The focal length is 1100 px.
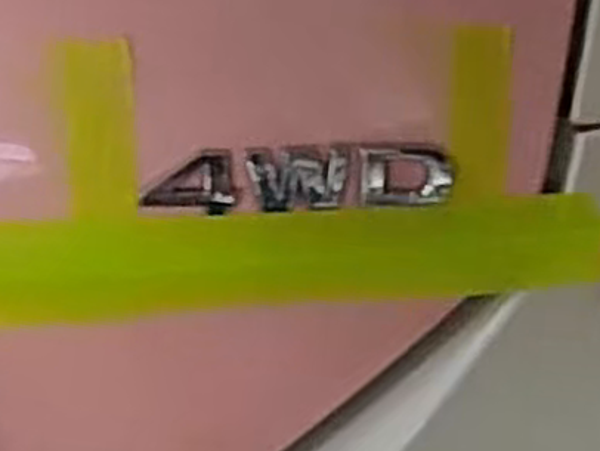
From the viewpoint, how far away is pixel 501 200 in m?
0.32

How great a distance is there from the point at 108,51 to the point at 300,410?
0.448 ft

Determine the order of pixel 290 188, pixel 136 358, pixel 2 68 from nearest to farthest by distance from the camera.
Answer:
pixel 290 188, pixel 136 358, pixel 2 68

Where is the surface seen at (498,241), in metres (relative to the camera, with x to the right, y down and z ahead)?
(0.057, 0.005, 0.320)

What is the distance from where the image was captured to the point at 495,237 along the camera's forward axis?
31.9cm

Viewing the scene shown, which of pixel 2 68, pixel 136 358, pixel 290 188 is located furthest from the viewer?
pixel 2 68

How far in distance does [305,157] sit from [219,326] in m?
0.07

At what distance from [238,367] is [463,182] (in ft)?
0.31

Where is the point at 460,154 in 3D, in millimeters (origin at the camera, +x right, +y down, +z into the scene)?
(46, -20, 315)

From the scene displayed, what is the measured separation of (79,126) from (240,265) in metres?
0.06

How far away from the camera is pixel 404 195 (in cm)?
31.2

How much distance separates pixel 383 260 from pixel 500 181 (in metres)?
0.04

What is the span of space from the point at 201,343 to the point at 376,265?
0.217ft

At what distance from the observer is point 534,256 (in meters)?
0.32

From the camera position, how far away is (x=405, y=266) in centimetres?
31.8

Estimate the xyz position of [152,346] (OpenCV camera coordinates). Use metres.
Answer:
(-0.046, 0.038, 0.343)

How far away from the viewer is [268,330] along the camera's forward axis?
1.139 feet

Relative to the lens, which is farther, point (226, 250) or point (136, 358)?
point (136, 358)

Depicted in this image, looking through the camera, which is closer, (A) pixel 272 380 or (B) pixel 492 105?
(B) pixel 492 105

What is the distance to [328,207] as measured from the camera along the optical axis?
30.8cm

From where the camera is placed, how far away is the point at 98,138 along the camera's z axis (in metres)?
0.29

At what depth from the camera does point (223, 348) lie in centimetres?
34.8

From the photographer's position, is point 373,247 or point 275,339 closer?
point 373,247
